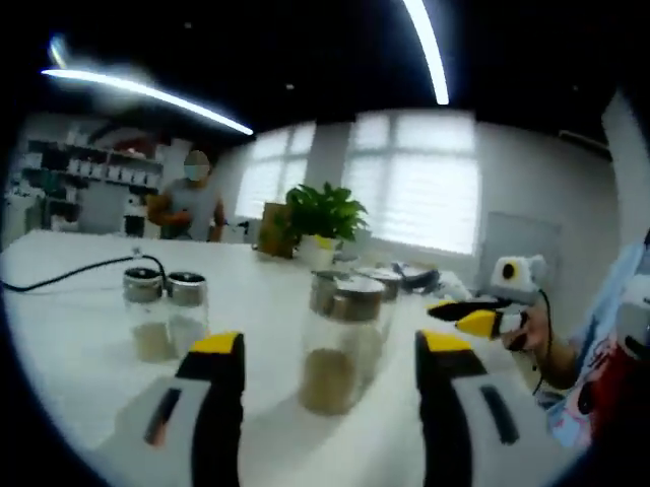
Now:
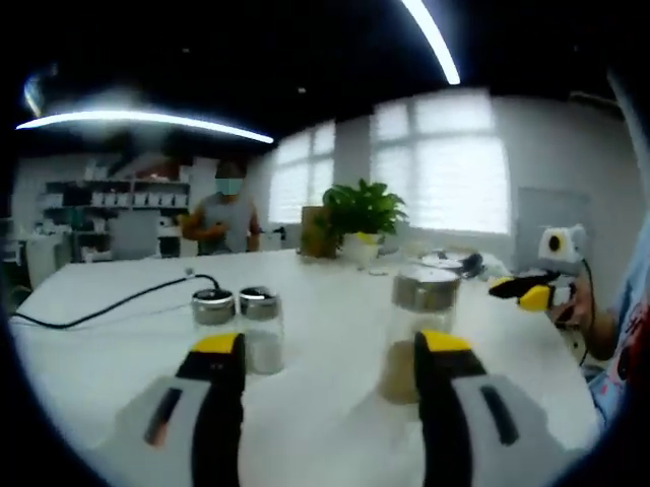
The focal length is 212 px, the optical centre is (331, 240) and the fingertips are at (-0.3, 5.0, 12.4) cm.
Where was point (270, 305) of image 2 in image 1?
[195, 292]
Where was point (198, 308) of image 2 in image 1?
[128, 285]
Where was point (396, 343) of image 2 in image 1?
[315, 351]
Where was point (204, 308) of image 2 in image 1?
[133, 286]
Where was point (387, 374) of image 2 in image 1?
[305, 382]
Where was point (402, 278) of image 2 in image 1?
[324, 283]
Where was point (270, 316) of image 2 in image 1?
[196, 303]
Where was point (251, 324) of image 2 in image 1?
[180, 309]
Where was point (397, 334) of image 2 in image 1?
[316, 342]
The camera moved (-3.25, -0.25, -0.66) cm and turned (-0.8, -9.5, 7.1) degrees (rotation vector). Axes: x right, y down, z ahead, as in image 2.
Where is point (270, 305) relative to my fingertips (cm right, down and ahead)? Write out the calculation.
Same point in image 1: (195, 292)
Lens distortion: too large to triangulate
Depth ≈ 18.5 cm
Right of the camera ≈ -5.6 cm
Down from the camera ≈ 6.1 cm
Offset = (right, down, depth) - fingertips = (-5.6, 6.1, 18.5) - (-0.3, 5.0, 12.4) = (-5.3, 1.1, 6.1) cm
Between the fingers? no
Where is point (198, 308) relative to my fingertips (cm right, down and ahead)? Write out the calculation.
Same point in image 1: (128, 285)
Lens distortion: too large to triangulate
Depth ≈ 15.8 cm
Right of the camera ≈ -12.0 cm
Down from the camera ≈ 6.2 cm
Offset = (right, down, depth) - fingertips = (-12.0, 6.2, 15.8) - (-0.3, 5.0, 12.4) = (-11.7, 1.2, 3.4) cm
Between the fingers? no
